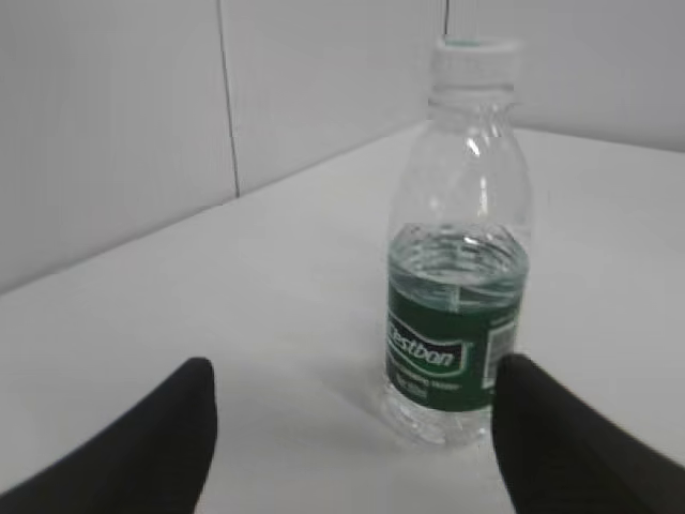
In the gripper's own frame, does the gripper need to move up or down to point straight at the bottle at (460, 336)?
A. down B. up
A

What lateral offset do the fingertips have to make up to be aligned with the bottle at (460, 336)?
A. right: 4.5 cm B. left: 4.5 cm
A

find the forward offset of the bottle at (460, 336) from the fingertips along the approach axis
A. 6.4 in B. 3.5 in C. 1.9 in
B

